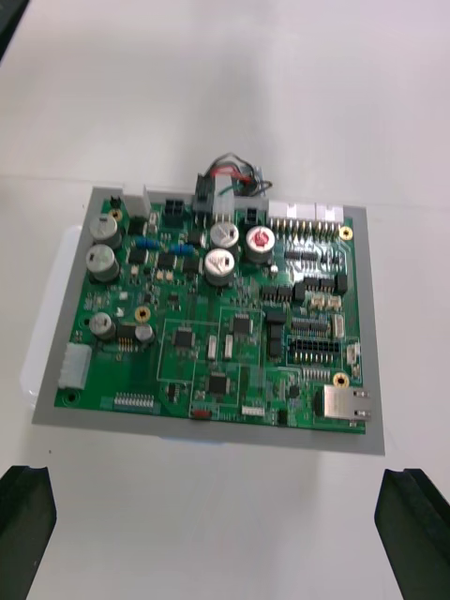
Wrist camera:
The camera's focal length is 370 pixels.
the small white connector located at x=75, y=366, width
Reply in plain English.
roughly 1.4 cm

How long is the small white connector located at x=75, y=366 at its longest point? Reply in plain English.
Roughly 2.4 cm at its longest.

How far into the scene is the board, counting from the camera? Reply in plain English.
That's 21.2 cm.

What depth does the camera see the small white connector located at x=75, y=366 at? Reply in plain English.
It's roughly 20.3 cm from the lens.

